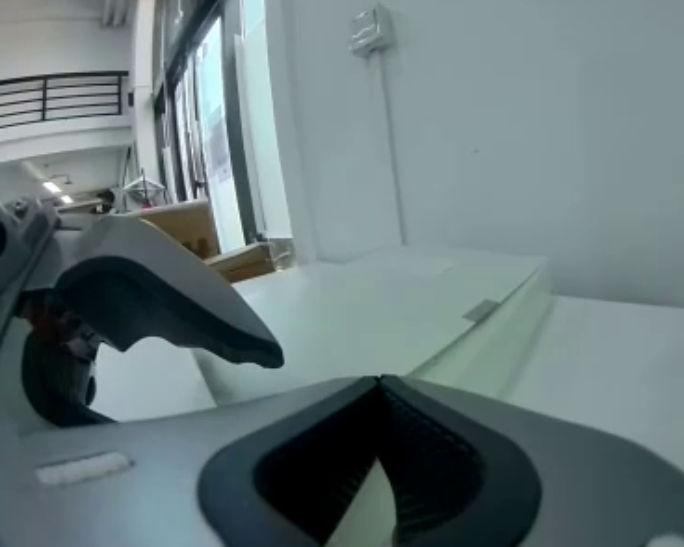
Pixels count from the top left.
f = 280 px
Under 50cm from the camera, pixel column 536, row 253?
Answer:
Yes.
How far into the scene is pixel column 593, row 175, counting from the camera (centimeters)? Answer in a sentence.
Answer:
Looking through the camera, pixel column 593, row 175 is about 27.3cm away.
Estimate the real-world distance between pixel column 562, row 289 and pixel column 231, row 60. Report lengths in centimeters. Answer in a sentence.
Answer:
Measured point to point, pixel column 562, row 289 and pixel column 231, row 60 are 199.6cm apart.
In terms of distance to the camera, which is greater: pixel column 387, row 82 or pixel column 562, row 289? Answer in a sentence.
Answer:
As for pixel column 387, row 82 and pixel column 562, row 289, the farther away is pixel column 387, row 82.
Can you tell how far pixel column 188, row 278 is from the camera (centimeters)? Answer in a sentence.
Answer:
The range from the camera to pixel column 188, row 278 is 11.2cm.
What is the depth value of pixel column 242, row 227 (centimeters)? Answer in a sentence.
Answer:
The camera sees pixel column 242, row 227 at a depth of 172.0cm.
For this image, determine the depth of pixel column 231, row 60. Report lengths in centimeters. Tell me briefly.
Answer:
Pixel column 231, row 60 sits 141.6cm from the camera.
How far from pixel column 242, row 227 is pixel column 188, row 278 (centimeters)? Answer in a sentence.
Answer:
The straight-line distance between pixel column 188, row 278 and pixel column 242, row 227 is 172.6cm.
